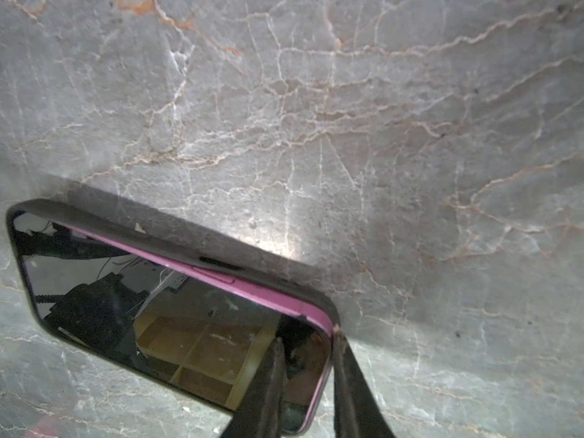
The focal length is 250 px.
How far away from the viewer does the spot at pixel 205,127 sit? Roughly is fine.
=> 9 cm.
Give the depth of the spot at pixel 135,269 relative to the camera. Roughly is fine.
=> 11 cm.
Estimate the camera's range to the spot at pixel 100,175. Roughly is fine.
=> 11 cm.
